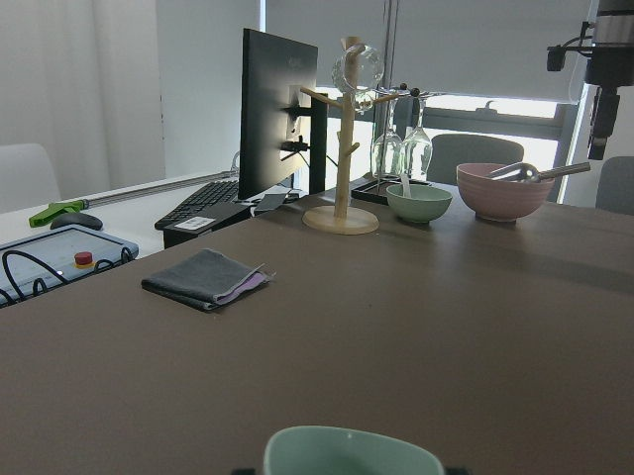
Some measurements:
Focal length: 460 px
Report the depth value at the surface at [137, 141].
Answer: roughly 230.5 cm
Quick one: depth of the surface at [145, 238]?
Answer: roughly 105.7 cm
I need to know: is the surface at [274, 141] nearer the camera than the surface at [462, 403] is?
Answer: no
